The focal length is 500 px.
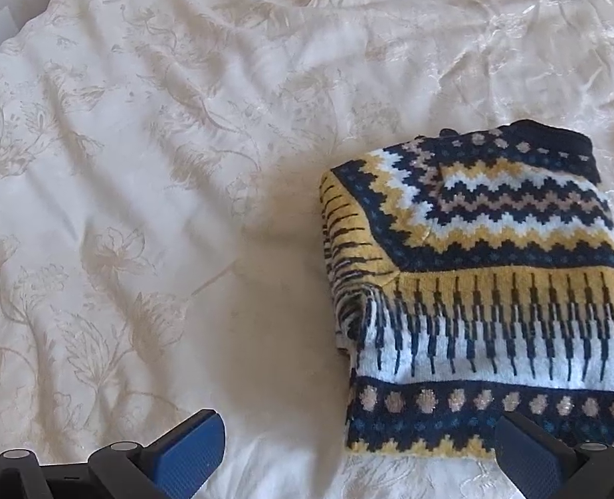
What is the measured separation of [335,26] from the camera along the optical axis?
545 millimetres

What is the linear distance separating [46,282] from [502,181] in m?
0.375

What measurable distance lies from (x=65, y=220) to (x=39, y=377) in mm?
156

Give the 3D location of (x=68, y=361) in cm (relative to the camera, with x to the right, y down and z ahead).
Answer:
(-17.7, 7.7, 32.8)

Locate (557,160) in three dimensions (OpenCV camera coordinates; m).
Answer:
(0.204, -0.078, 0.367)

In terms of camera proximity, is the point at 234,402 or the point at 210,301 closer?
the point at 234,402

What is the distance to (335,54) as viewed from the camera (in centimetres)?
52.5

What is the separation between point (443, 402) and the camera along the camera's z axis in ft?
0.822

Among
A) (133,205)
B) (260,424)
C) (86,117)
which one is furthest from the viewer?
(86,117)

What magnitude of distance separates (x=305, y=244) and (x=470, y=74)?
0.283 meters

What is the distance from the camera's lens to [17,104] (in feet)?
1.656

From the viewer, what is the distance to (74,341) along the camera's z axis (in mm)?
339

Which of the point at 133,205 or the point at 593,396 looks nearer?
the point at 593,396

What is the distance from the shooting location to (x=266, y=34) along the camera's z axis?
0.553 metres

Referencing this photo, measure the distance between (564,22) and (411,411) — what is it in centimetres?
57.1

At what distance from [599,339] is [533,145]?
7.26 inches

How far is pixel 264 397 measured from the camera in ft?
1.019

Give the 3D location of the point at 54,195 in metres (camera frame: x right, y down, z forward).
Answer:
(-0.246, -0.058, 0.434)

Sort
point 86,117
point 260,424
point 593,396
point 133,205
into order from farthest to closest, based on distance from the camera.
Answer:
point 86,117 > point 133,205 > point 260,424 > point 593,396

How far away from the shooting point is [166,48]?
58.0 centimetres

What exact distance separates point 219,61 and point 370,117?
0.640ft

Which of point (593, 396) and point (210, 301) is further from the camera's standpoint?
point (210, 301)

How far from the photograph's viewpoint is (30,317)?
1.146ft
